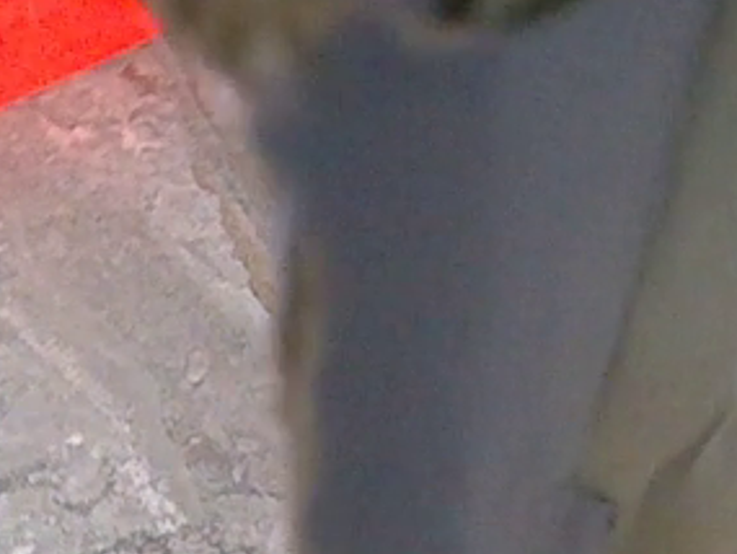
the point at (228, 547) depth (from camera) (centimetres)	12
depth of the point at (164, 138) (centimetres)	13
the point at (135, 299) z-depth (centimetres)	13
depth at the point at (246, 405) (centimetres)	12
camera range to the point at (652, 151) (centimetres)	11
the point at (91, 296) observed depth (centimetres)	13
